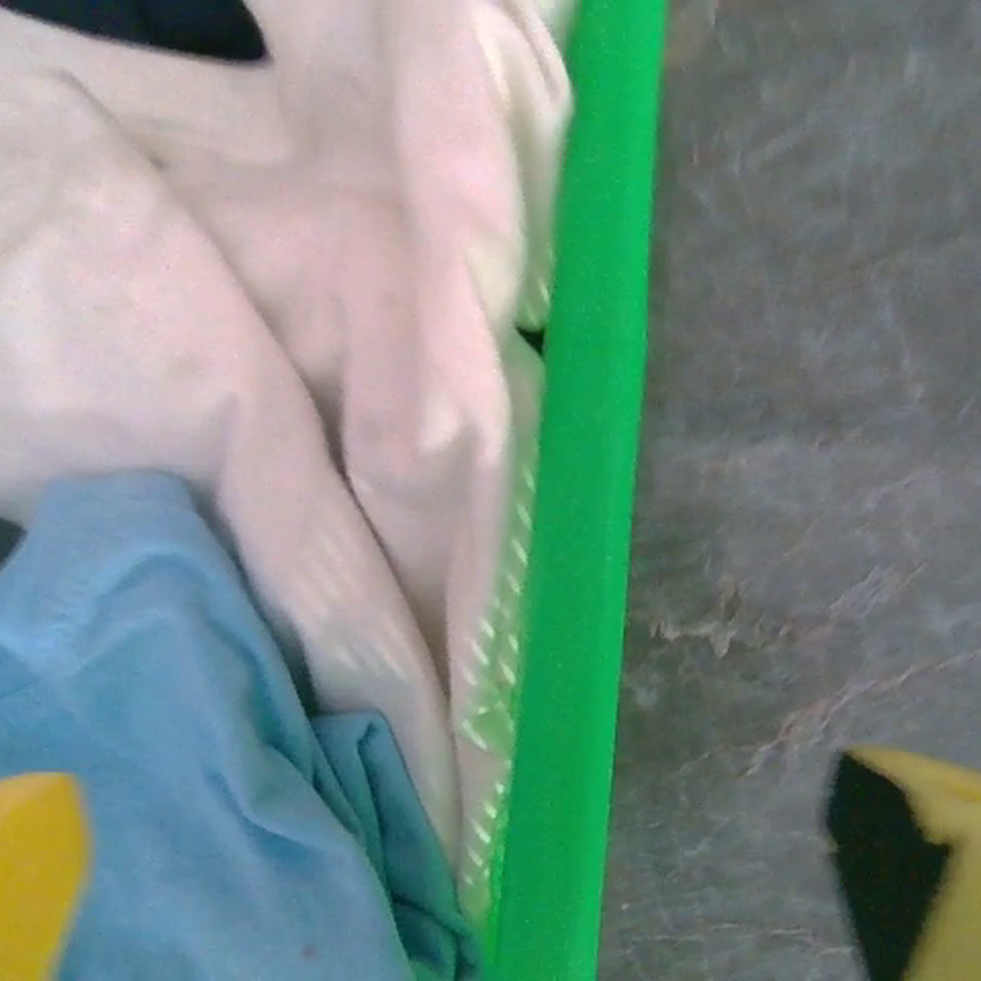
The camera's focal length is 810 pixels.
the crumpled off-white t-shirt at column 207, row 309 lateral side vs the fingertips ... left
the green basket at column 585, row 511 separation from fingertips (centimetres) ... 5.8
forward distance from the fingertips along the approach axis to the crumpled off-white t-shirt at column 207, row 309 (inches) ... 3.7
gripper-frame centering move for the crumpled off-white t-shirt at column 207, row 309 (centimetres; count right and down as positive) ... [-5.1, -3.4]
